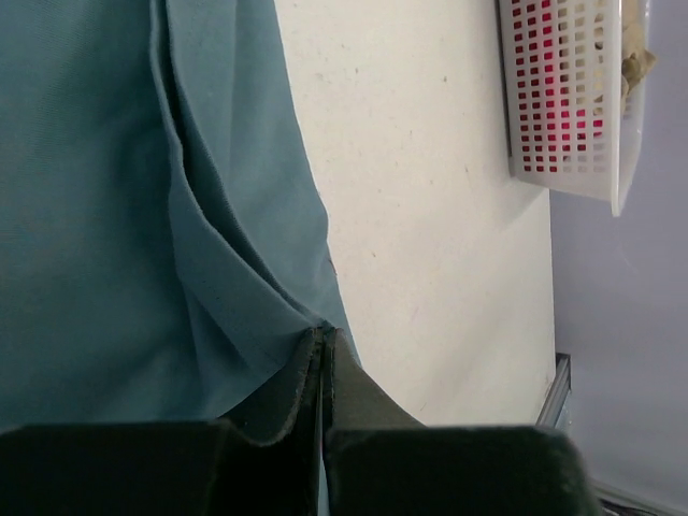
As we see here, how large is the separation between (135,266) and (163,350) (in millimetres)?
32

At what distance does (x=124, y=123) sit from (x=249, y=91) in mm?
57

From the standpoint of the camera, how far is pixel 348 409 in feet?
0.26

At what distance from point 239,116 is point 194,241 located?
0.195 feet

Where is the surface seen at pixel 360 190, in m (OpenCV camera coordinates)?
(0.006, -0.043, 0.254)

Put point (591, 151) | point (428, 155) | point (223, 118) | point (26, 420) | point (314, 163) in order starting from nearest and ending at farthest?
point (26, 420) < point (223, 118) < point (314, 163) < point (428, 155) < point (591, 151)

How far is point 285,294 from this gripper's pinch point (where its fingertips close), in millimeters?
42

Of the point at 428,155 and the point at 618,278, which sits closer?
the point at 428,155

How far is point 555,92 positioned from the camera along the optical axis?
37.9cm

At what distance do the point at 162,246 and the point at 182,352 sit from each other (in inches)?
1.57

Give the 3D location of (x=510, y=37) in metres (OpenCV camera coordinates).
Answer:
(0.150, -0.212, 0.392)

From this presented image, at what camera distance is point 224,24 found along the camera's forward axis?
16.2 centimetres

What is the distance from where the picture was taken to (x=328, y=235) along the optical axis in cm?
23.4

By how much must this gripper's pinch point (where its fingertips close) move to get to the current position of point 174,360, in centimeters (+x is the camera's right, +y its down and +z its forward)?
(-5.7, 1.2, 0.5)

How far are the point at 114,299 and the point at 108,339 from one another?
0.01m

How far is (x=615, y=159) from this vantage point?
360mm

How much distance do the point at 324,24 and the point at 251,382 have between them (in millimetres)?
184

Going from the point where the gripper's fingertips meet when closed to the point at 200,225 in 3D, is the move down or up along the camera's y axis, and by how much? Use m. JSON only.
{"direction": "up", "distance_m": 0.037}

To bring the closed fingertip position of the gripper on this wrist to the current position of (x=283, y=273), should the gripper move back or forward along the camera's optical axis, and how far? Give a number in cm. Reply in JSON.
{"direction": "forward", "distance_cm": 4.5}

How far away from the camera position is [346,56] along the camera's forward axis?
23.6 cm

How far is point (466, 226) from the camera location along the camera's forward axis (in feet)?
1.23

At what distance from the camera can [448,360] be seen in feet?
1.21

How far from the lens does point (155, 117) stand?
145 mm

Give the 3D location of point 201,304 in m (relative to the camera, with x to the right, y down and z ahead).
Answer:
(-0.056, 0.016, 0.156)

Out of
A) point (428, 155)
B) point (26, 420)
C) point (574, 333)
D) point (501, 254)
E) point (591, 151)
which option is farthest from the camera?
point (574, 333)

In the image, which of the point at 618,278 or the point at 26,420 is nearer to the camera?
the point at 26,420

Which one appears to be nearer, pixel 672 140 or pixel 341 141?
pixel 341 141
